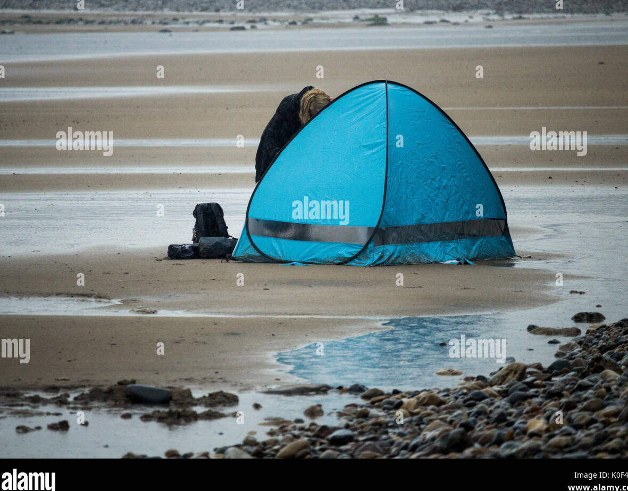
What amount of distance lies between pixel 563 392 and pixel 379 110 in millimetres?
5892

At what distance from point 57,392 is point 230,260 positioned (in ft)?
16.3

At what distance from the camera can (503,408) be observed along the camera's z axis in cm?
693

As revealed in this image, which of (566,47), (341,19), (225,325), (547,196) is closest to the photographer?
(225,325)

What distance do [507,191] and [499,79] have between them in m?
17.0

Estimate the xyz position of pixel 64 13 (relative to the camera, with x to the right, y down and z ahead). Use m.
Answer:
(-19.47, -18.10, 79.65)

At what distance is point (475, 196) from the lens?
40.8 ft

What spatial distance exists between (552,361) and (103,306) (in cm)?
444

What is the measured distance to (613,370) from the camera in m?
7.76

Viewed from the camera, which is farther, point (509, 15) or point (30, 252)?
point (509, 15)

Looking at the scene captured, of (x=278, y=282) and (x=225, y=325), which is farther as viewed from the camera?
(x=278, y=282)

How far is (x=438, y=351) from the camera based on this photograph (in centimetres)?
870

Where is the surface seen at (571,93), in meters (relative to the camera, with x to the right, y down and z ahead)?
(7.71, -4.55, 30.49)

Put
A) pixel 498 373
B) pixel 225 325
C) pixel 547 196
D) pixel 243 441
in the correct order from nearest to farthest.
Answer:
pixel 243 441 → pixel 498 373 → pixel 225 325 → pixel 547 196

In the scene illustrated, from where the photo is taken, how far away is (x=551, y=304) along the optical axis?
1019 cm

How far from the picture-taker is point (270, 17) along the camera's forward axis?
252ft

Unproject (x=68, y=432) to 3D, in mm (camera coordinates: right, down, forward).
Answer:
(-1654, 1259, 6926)

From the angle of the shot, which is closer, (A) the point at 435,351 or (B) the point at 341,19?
(A) the point at 435,351

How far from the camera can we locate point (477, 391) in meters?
7.35

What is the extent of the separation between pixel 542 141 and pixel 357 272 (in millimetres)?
13124

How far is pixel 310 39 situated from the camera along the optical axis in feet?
171

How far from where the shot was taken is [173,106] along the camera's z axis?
29.5 metres
